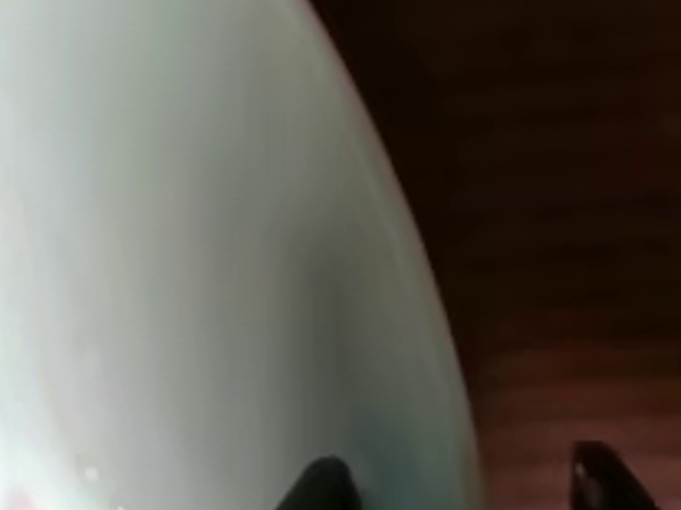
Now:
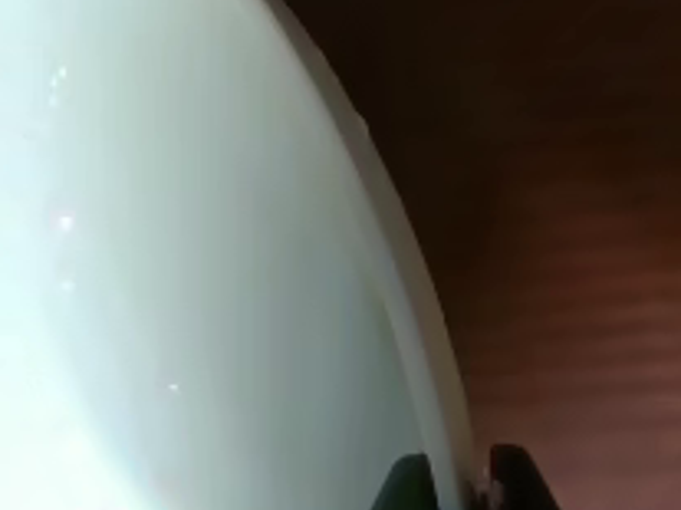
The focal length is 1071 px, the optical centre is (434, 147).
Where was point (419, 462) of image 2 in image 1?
on the gripper
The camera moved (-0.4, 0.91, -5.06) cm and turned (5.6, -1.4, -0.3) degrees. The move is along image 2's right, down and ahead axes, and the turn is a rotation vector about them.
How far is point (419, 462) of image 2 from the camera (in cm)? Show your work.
Match in image 1: it moves with the camera, so can't triangulate
Depth ≈ 8.8 cm
